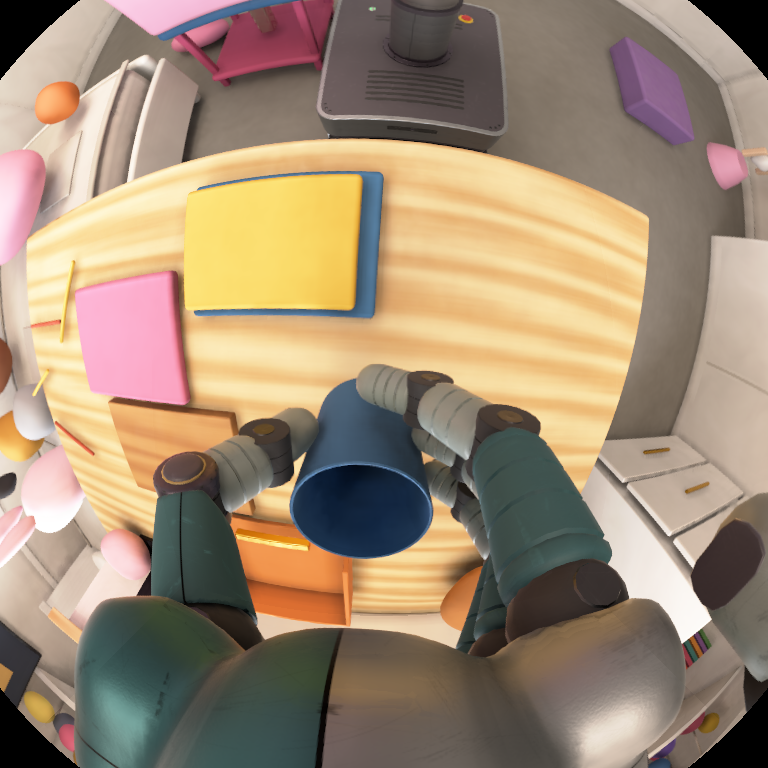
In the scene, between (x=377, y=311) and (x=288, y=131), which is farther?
(x=288, y=131)

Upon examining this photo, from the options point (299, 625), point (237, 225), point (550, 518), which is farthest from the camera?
point (299, 625)

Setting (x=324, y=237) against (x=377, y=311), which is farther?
(x=377, y=311)

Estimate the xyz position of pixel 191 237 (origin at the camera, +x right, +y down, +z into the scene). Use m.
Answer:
(-0.210, -0.160, 0.247)

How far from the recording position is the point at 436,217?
27.9cm

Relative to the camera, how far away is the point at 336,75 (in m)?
0.49

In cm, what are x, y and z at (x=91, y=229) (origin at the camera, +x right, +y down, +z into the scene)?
(-45.9, -24.2, 25.1)

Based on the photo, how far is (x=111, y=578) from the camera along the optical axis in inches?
17.09

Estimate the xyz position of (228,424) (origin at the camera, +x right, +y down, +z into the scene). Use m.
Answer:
(-0.202, 0.053, 0.346)

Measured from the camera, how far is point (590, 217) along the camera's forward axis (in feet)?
0.88

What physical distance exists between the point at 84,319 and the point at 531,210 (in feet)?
2.12

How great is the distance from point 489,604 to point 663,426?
2.06m

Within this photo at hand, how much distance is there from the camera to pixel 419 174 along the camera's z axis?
261 millimetres

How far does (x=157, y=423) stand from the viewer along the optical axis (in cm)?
34.7

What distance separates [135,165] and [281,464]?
3.478 ft

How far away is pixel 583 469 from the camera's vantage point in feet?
1.33

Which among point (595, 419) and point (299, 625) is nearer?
point (595, 419)

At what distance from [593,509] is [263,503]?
1337 millimetres

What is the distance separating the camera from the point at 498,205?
0.891ft

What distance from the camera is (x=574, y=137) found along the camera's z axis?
0.73 metres

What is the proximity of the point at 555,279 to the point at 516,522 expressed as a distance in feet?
1.10

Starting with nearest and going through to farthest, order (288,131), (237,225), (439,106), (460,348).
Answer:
1. (237,225)
2. (460,348)
3. (439,106)
4. (288,131)

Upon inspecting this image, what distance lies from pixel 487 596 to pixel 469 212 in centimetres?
33.2
